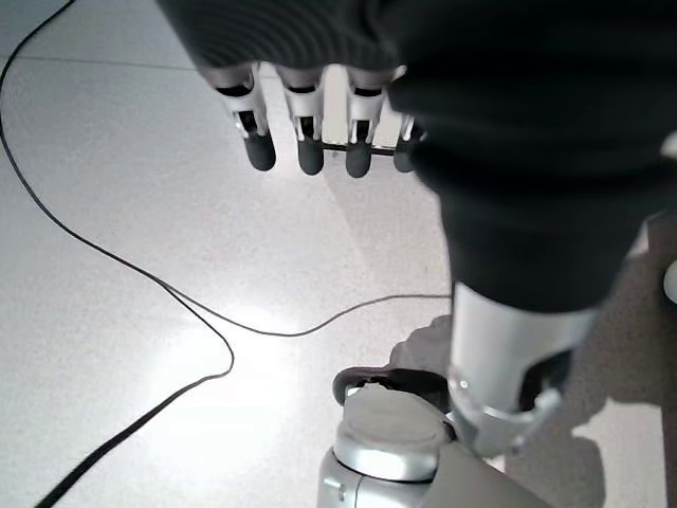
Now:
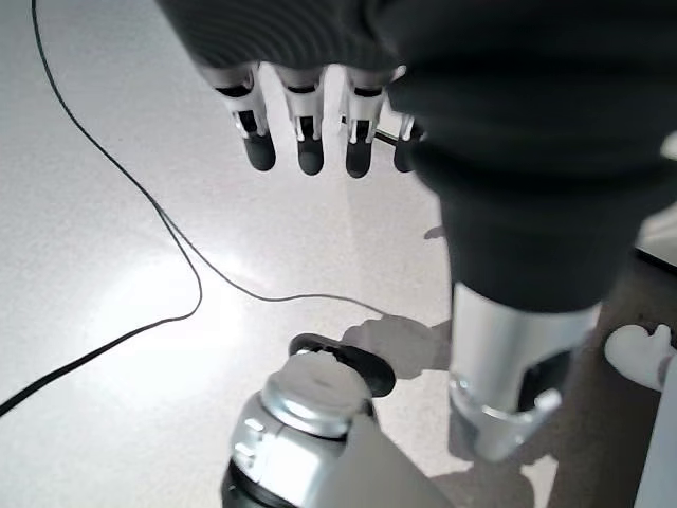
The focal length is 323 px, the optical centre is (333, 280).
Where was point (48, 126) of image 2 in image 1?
[42, 242]
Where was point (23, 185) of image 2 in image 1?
[34, 305]
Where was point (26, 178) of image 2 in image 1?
[35, 297]
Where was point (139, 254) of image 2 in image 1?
[159, 338]
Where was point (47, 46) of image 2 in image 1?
[22, 168]
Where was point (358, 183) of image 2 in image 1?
[351, 201]
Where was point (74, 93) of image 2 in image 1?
[59, 204]
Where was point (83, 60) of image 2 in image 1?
[58, 171]
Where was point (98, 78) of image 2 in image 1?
[77, 183]
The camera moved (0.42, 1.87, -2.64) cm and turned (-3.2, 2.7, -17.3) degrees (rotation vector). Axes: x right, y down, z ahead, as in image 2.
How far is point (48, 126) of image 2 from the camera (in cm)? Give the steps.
Same point in image 1: (42, 242)
Lens distortion: too large to triangulate
Depth by eye ≈ 65.4 cm
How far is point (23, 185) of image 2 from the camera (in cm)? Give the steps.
Same point in image 1: (34, 305)
Lens distortion: too large to triangulate
Depth by eye ≈ 62.9 cm
